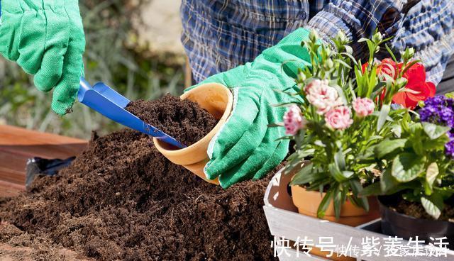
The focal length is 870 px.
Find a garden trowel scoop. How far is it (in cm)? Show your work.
Position in the image: (117, 109)
Endpoints: (80, 86), (182, 147)
Size in pixels = √((182 - 80)² + (147 - 86)²) = 119 px
Physical size ≈ 14.3 cm
Distance from the camera = focal length · physical size / size in pixels = 870 · 14.3 / 119 = 104.5 cm
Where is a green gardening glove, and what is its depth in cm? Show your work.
Position in the image: (256, 113)
Endpoints: (225, 187), (300, 28)
Size in pixels = √((300 - 225)² + (187 - 28)²) = 176 px
Physical size ≈ 20.6 cm
Distance from the camera = focal length · physical size / size in pixels = 870 · 20.6 / 176 = 101.8 cm
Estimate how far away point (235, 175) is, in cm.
101.2
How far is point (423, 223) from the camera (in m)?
0.829
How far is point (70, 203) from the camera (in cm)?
110.7
